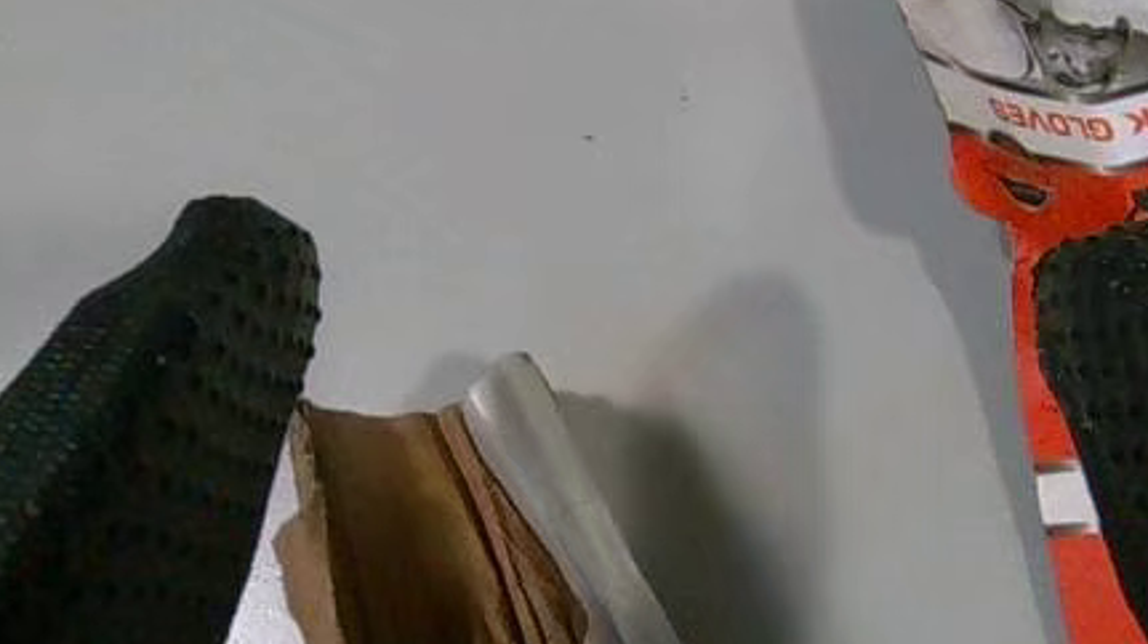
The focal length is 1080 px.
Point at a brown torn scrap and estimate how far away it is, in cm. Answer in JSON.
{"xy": [432, 602], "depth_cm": 11.5}
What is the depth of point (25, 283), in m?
0.15
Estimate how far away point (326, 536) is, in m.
0.12
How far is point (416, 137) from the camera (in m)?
0.16
